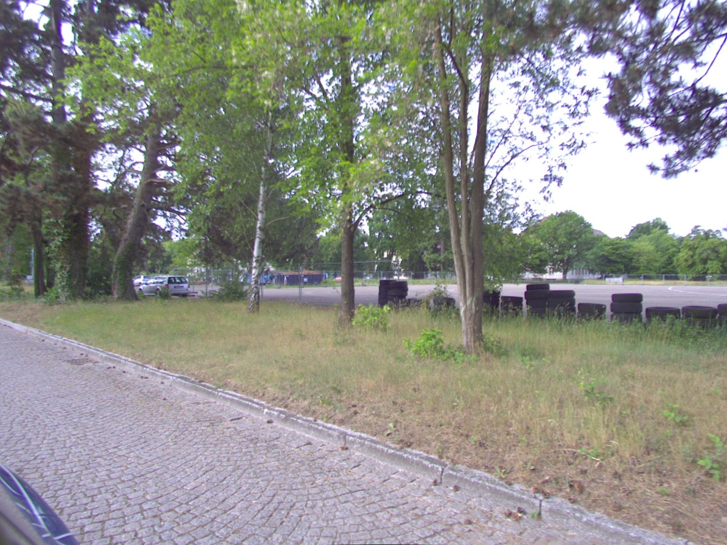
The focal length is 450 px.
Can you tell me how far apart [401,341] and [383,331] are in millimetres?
664

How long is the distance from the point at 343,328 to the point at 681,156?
669 cm

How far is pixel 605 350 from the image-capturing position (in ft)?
22.0

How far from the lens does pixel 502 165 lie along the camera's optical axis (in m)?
7.10

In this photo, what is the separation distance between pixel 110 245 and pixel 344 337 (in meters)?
23.1

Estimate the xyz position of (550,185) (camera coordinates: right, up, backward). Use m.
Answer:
(3.12, 1.40, -7.38)

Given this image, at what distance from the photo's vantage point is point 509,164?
7.15 m

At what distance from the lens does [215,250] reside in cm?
2976

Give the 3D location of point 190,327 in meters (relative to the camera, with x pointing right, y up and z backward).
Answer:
(-4.00, -1.23, -10.75)

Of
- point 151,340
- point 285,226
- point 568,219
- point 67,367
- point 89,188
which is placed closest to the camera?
point 568,219

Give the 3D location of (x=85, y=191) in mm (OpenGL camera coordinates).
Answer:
(-10159, 2891, -17161)

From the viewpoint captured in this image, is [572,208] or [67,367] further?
[67,367]

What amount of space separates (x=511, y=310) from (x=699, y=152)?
4615 mm

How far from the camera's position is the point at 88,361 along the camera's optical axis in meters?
8.99

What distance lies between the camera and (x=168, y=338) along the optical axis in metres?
9.55

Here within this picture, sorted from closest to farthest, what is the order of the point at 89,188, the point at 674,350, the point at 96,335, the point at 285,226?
1. the point at 674,350
2. the point at 96,335
3. the point at 285,226
4. the point at 89,188

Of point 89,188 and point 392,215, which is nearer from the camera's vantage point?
point 392,215

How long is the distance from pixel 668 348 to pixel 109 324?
12435mm

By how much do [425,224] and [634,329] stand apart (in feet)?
15.6

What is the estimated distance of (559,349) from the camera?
24.3 feet

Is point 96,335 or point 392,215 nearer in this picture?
point 392,215

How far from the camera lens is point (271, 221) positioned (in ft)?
45.6

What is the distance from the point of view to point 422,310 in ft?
35.9
